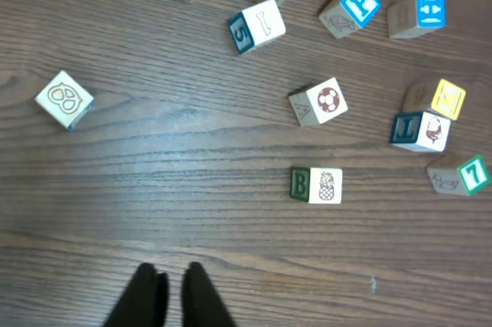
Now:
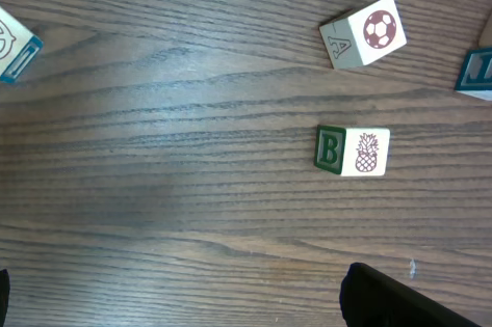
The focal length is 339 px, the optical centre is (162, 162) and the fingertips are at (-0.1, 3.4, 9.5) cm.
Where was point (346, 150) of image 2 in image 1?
[311, 183]
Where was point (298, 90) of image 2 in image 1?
[275, 141]
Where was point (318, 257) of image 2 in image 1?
[297, 272]
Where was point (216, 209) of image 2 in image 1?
[217, 229]
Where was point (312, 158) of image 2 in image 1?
[288, 191]
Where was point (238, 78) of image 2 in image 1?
[231, 131]
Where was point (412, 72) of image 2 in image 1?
[357, 129]
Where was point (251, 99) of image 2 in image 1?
[241, 146]
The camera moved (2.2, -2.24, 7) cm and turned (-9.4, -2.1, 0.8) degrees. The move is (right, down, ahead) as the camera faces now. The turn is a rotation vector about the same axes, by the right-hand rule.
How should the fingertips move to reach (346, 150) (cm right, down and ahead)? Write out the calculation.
In image 1: (311, 183)
Lens distortion: small
Corrected for the turn = (311, 183) rotated by (9.4, 2.1, -0.8) degrees = (327, 125)
Disparity in y = 125 - 150 = -25 px
Pixels from centre = 125 - 162 = -37 px
Depth = (focal length · move down - pixels from centre · move ahead) / disparity = (339 · (-2.24) - (-37) · 7) / (-25) = (-759.36 - (-259)) / (-25) = -500.36 / (-25) = 20.0 cm
Right of the camera = (x - centre x) · depth / focal length = (346 - 162) · 20.0 / 339 = 10.9 cm
Down from the camera = (y - centre y) · depth / focal length = (150 - 162) · 20.0 / 339 = -0.7 cm
From the fingertips = (right, down, depth) - fingertips = (10.9, -0.7, 20.0) - (-0.1, 3.4, 9.5) = (11.0, -4.1, 10.5) cm
Between the fingers? no
